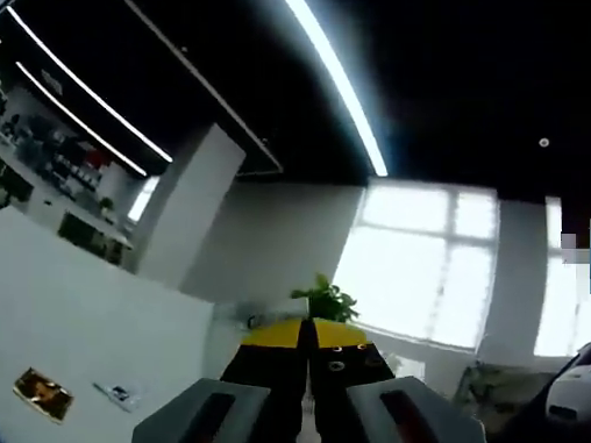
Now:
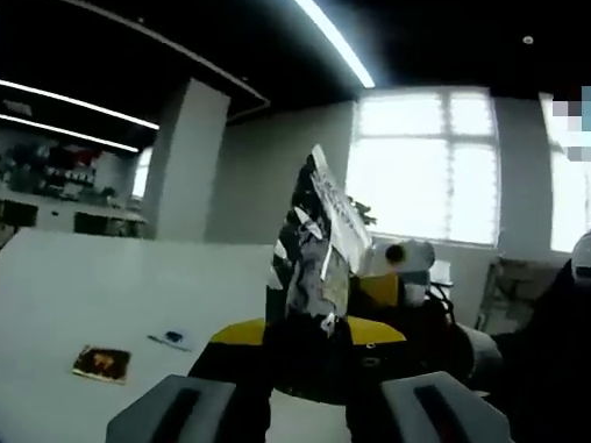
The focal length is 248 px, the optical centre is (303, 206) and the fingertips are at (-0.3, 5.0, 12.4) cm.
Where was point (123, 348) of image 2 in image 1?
[66, 387]
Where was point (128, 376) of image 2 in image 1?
[66, 418]
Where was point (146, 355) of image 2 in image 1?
[87, 403]
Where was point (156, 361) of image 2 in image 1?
[97, 412]
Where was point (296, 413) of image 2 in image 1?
out of view
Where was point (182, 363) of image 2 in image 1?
[123, 423]
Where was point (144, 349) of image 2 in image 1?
[87, 396]
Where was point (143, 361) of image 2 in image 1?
[83, 408]
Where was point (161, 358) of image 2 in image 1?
[102, 411]
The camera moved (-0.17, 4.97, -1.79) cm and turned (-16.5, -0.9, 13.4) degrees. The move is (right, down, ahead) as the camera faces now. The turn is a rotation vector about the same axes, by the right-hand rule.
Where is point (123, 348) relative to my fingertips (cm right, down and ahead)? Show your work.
In image 1: (66, 387)
Lens distortion: too large to triangulate
Depth by eye ≈ 19.9 cm
Right of the camera ≈ -21.4 cm
Down from the camera ≈ 16.9 cm
Offset = (right, down, depth) − fingertips = (-21.4, 16.9, 19.9) − (-0.3, 5.0, 12.4) = (-21.1, 11.9, 7.5) cm
Would the fingertips close on that exact spot? no
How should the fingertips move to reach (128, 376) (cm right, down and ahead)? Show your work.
In image 1: (66, 418)
Lens distortion: too large to triangulate
Depth by eye ≈ 15.7 cm
Right of the camera ≈ -17.8 cm
Down from the camera ≈ 17.2 cm
Offset = (right, down, depth) − fingertips = (-17.8, 17.2, 15.7) − (-0.3, 5.0, 12.4) = (-17.5, 12.2, 3.3) cm
Would the fingertips close on that exact spot? no
